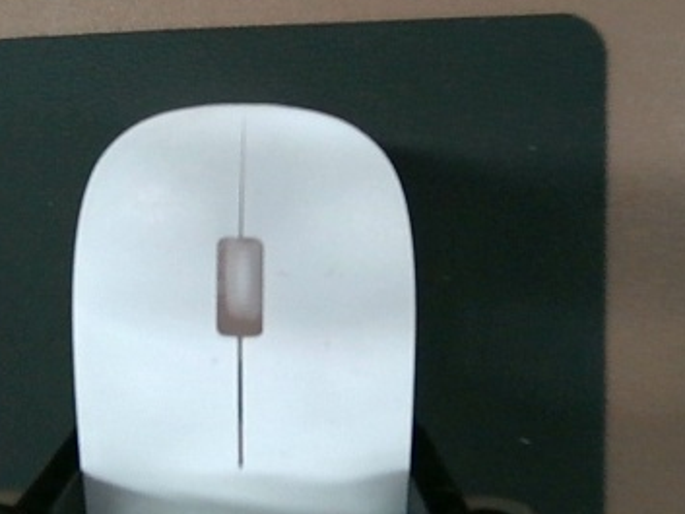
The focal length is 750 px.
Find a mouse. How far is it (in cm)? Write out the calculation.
Pixel: (243, 245)
Endpoints: (74, 378), (412, 378)
Apparent size = 412 − 74 = 338 px
Physical size ≈ 5.4 cm
Distance = focal length × physical size / apparent size = 750 × 5.4 / 338 = 12.0 cm
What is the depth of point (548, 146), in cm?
18.7
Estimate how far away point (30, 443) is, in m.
0.202
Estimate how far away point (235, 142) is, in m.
0.115
